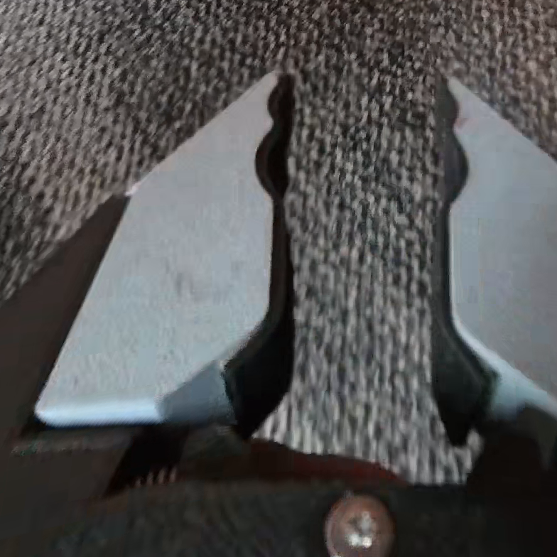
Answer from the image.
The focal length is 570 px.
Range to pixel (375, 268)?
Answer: Roughly 29.0 cm.
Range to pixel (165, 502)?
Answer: Roughly 6.1 cm.
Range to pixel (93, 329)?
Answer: Roughly 8.0 cm.
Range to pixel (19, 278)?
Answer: Roughly 32.6 cm.
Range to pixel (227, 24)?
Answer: Roughly 31.7 cm.
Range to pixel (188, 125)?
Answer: Roughly 31.6 cm.
